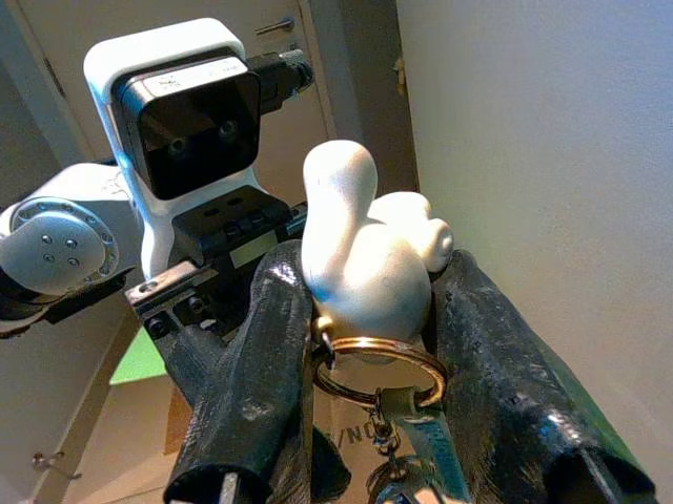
For this image, is the camera closer to the spot at column 498, row 16 or not, when compared with the spot at column 145, row 290? Answer yes or no.

no

What distance is the spot at column 585, row 53 from the camera at (cm)? Just the number.

36.3

Quick check: how far is the spot at column 575, row 104 from the spot at column 498, row 16 (cm)? Just the number.

17.0

How far off is the spot at column 206, row 399 from the spot at column 103, row 111 (cm)? Just the number.

11.6

Identify the one closer to the camera: the spot at column 206, row 399 or the spot at column 155, row 235.

spot at column 206, row 399

ok so the spot at column 103, row 111 and the spot at column 575, row 104, which one is further away from the camera in this shot

spot at column 575, row 104

